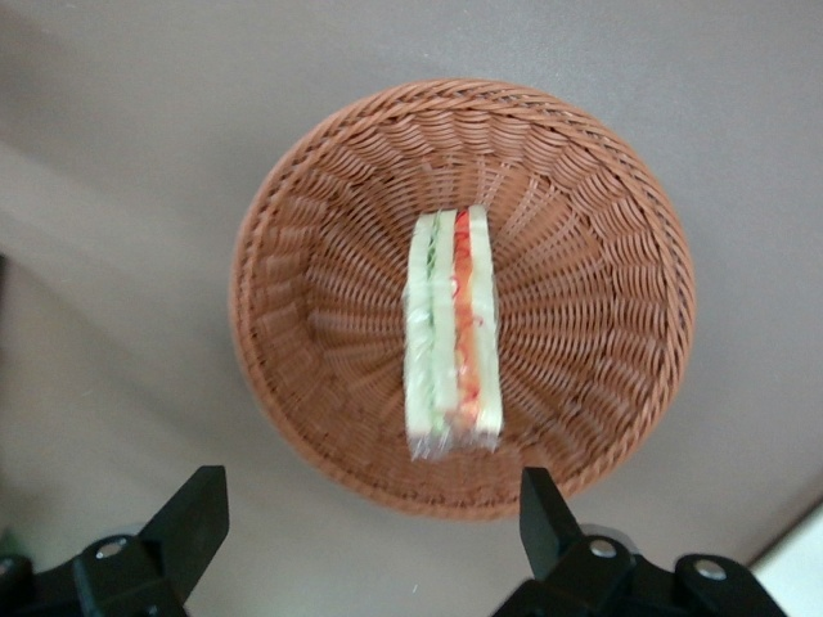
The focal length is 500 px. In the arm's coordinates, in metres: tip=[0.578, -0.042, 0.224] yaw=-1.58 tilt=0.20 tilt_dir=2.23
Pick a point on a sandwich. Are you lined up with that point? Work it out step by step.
Sandwich: at (452, 333)
Going straight down, the gripper lands at: (424, 352)
Offset right in the image ≈ 0.014 m
Offset up in the image ≈ 0.009 m
Image right, in the arm's axes = (cos(yaw), sin(yaw)) = (cos(-1.58), sin(-1.58)) = (-0.009, -1.000)
Image up, in the arm's axes = (-sin(yaw), cos(yaw)) = (1.000, -0.009)
Move = offset right · image right + offset up · image up = 0.014 · (-0.009, -1.000) + 0.009 · (1.000, -0.009) = (0.009, -0.014) m
Target = tip + move = (0.578, -0.042) + (0.009, -0.014) = (0.587, -0.056) m
Length of the move = √(0.009² + (-0.014)²) = 0.017 m
Lined up (within 0.02 m)? 0.017 < 0.02, so yes
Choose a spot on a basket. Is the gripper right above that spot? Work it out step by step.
Basket: at (309, 321)
Going straight down, the gripper lands at: (424, 352)
Offset right in the image ≈ -0.101 m
Offset up in the image ≈ -0.015 m (as if seen from straight overhead; perspective puts the point's pixel above the landing spot)
Image right, in the arm's axes = (cos(yaw), sin(yaw)) = (cos(-1.58), sin(-1.58)) = (-0.009, -1.000)
Image up, in the arm's axes = (-sin(yaw), cos(yaw)) = (1.000, -0.009)
Move = offset right · image right + offset up · image up = -0.101 · (-0.009, -1.000) + (-0.015) · (1.000, -0.009) = (-0.014, 0.101) m
Target = tip + move = (0.578, -0.042) + (-0.014, 0.101) = (0.564, 0.059) m
Length of the move = √((-0.014)² + 0.101²) = 0.102 m
Lined up (within 0.02 m)? 0.102 ≥ 0.02, so no
